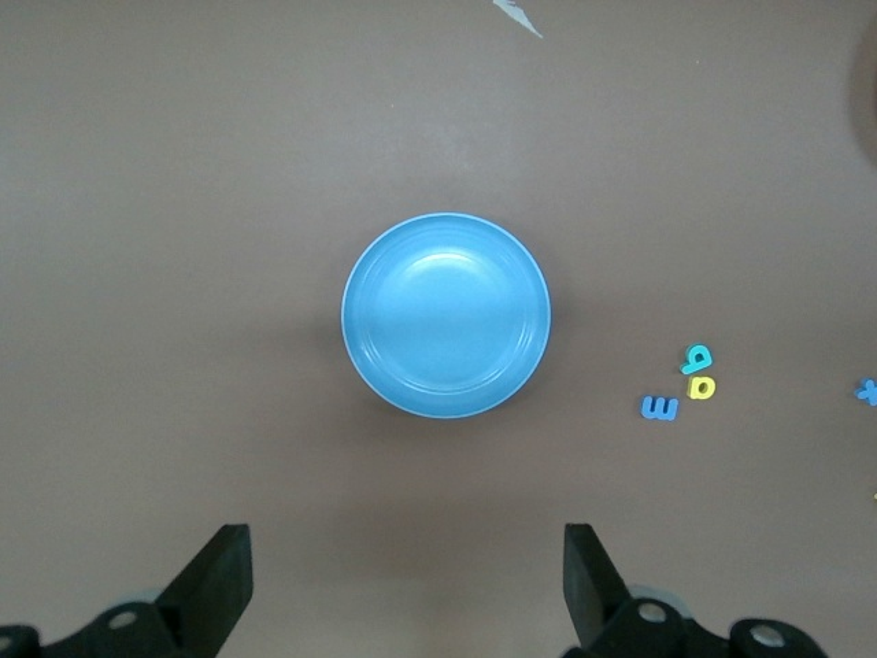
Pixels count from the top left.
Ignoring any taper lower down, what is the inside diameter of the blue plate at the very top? 185mm.
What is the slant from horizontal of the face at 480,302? 1 deg.
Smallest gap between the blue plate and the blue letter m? 122mm.
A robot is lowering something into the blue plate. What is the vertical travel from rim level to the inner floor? 19mm.
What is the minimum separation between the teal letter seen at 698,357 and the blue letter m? 27mm.
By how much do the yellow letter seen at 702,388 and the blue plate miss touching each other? 160mm.
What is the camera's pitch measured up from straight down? 11 deg.
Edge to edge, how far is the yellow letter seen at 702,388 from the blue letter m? 12mm.
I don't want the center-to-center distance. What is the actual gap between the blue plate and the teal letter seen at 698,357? 146mm.
